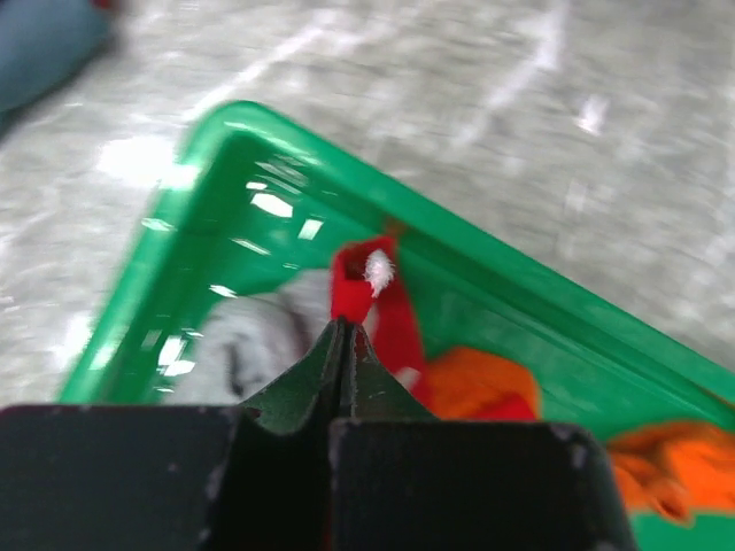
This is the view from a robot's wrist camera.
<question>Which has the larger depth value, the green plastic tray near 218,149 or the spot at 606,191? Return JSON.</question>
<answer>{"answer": "spot at 606,191"}</answer>
